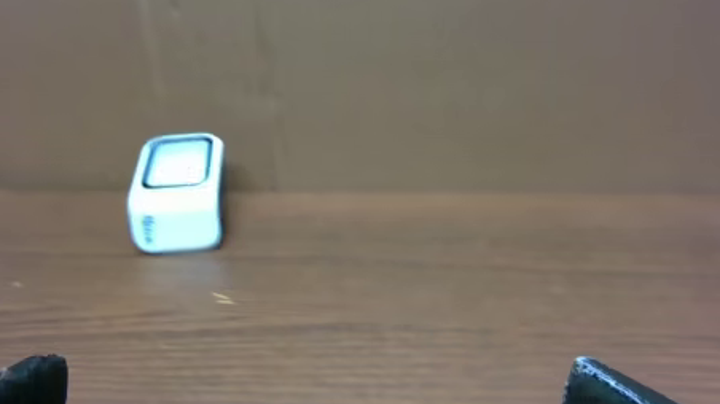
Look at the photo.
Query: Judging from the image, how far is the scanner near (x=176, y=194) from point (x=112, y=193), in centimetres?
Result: 22.4 cm
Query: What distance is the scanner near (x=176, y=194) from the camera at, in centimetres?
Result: 50.6 cm
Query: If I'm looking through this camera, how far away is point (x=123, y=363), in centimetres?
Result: 37.4 cm
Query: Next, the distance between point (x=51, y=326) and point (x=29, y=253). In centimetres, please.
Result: 15.6 cm
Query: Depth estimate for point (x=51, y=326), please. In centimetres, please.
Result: 41.5 cm
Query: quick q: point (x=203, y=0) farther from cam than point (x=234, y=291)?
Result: yes
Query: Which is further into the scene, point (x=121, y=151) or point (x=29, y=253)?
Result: point (x=121, y=151)
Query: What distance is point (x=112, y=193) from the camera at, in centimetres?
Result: 67.2 cm
